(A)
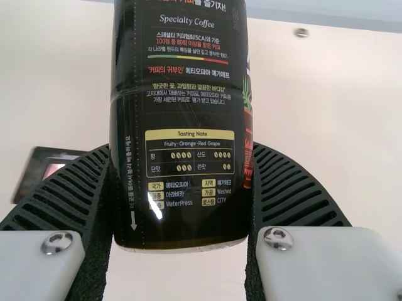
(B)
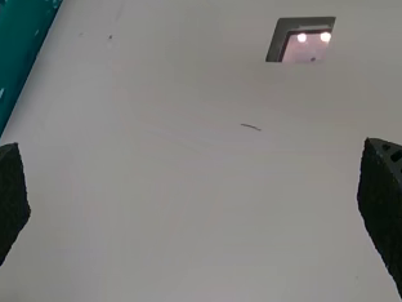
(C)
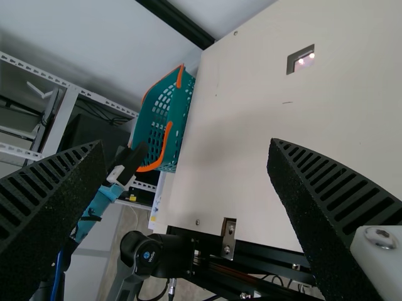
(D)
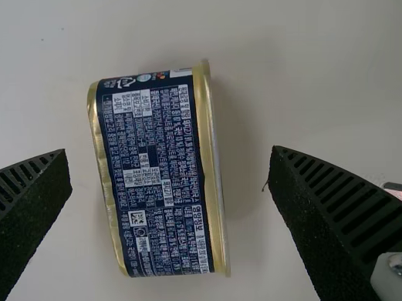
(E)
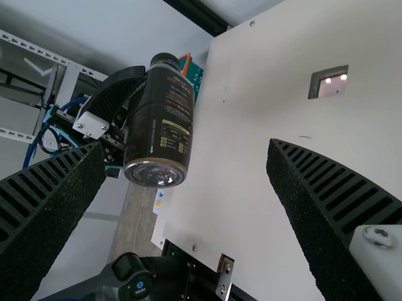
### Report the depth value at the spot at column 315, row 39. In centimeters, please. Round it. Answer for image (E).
The spot at column 315, row 39 sits about 45 cm away.

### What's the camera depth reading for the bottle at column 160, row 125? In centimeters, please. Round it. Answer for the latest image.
Close to 23 cm.

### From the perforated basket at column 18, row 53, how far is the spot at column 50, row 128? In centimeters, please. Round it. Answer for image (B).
Just about 13 cm.

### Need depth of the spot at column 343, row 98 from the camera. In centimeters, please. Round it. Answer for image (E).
That's 38 cm.

